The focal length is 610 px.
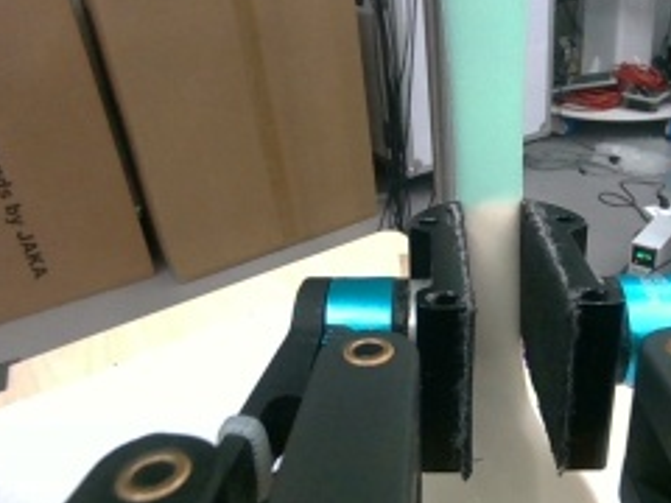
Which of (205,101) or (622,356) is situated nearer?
(622,356)

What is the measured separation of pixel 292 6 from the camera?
1.837 metres

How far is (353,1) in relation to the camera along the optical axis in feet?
6.272

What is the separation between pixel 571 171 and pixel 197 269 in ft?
5.154

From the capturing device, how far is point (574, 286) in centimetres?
7.4

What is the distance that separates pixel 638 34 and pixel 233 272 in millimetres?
2373

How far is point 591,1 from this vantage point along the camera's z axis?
2.925m

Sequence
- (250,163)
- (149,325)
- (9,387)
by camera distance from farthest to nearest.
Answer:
1. (250,163)
2. (149,325)
3. (9,387)

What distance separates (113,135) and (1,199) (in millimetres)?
337

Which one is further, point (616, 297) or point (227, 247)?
point (227, 247)

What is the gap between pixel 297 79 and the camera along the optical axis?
6.325 feet

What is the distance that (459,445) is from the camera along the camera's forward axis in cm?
7.8

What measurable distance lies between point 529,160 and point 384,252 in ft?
7.035

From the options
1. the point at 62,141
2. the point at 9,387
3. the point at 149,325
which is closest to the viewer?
the point at 9,387

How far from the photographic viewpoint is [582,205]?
86.68 inches

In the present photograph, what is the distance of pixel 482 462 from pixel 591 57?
339.5 centimetres

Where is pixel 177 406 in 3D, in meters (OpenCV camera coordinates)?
(-0.125, 0.126, 0.523)

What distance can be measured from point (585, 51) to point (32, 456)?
3.244 m

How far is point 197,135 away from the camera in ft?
6.130

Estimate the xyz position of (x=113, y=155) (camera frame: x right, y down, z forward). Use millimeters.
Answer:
(-639, -284, 1889)

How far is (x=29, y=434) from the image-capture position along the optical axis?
0.521 metres

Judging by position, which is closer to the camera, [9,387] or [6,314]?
[9,387]

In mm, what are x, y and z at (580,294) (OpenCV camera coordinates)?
(31, 5, 73)
